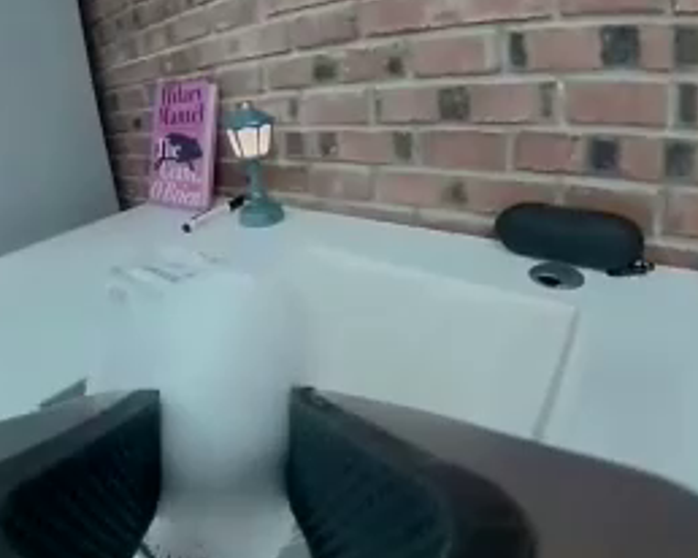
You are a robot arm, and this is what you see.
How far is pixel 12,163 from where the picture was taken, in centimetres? 63.2
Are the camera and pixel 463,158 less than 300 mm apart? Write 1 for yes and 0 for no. 0
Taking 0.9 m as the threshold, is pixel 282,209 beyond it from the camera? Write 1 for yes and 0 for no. 0
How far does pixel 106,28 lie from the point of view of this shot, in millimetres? 726
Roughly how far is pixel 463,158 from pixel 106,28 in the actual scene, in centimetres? 85.0
